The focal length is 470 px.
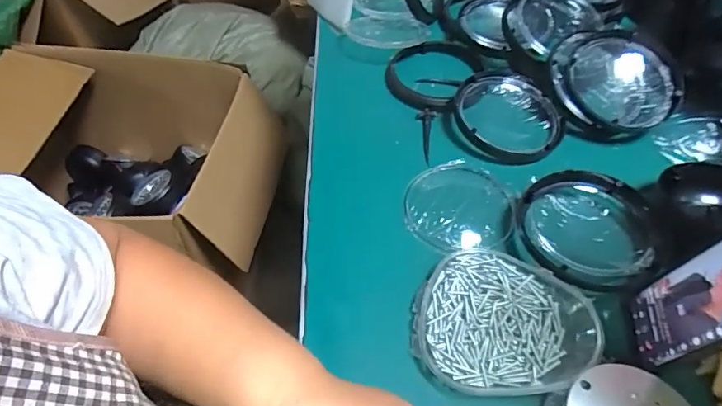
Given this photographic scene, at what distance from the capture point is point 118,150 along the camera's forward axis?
132.3 centimetres

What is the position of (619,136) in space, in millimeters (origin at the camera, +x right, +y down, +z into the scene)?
(321, -82, 602)

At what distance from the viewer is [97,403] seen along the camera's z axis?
9.62 inches

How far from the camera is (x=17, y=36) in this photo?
126.7 cm

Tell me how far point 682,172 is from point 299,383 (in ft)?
1.550

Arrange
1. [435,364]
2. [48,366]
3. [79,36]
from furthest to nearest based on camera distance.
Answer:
1. [79,36]
2. [435,364]
3. [48,366]

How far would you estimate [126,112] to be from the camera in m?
1.253

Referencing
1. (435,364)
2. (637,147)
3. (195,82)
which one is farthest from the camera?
(195,82)

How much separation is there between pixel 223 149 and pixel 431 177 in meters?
0.744

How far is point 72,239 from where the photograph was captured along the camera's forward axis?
0.302 metres

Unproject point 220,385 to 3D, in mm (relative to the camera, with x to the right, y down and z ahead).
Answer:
(-91, 118, 294)

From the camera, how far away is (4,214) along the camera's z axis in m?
0.276

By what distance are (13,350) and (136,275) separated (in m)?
0.123

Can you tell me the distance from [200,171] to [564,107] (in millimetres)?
866

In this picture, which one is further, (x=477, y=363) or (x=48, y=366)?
(x=477, y=363)

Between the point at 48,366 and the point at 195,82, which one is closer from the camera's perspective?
the point at 48,366

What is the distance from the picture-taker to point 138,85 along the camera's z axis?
1.191 metres

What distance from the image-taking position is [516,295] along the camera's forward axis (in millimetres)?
442

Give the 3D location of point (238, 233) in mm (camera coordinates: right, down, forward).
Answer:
(-311, 77, 1167)

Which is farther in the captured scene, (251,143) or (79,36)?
(79,36)

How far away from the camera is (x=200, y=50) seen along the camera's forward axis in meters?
1.516

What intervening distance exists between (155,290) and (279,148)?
2.937 ft

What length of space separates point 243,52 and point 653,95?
3.817 feet
